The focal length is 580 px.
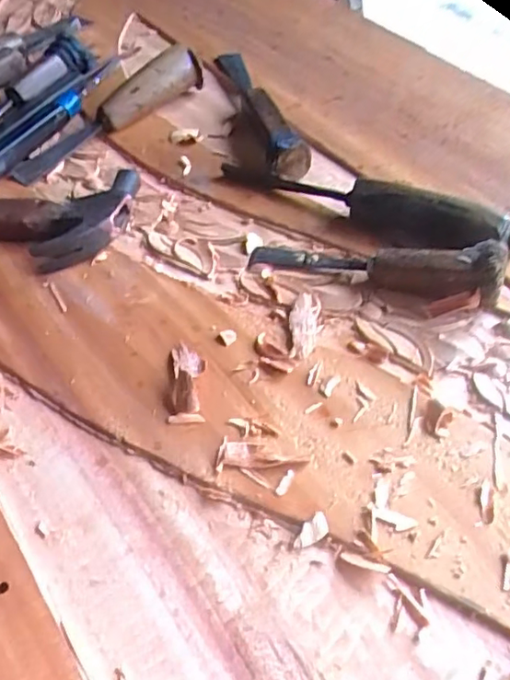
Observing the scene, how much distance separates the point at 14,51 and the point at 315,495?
22.59 inches

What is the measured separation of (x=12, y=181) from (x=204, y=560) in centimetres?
38.2

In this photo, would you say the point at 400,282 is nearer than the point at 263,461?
No

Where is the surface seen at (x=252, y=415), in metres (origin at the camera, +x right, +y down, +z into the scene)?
(-0.001, 0.048, 0.365)

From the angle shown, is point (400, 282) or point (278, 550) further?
point (400, 282)

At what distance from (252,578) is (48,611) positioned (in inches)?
4.34

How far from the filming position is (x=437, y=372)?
377mm

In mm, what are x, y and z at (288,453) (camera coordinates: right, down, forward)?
(20, 68, 346)

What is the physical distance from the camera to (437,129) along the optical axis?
526mm

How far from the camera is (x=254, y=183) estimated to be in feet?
1.629

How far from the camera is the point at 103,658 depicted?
0.289 m

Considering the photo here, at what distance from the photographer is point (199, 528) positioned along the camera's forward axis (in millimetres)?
327

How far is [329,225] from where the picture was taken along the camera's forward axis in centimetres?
46.2

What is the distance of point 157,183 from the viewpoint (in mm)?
514

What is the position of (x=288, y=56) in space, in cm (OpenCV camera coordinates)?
(3.5, -29.8, 62.1)

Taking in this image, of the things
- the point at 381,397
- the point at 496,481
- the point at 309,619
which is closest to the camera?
the point at 309,619

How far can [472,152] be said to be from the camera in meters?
0.511

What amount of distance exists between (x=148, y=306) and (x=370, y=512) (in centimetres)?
21.5

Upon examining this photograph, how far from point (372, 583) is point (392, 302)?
7.62 inches

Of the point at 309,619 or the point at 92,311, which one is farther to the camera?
the point at 92,311

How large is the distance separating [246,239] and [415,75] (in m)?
0.276

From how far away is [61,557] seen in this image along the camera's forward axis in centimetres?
32.3

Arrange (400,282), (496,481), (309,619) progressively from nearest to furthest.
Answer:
(309,619) < (496,481) < (400,282)
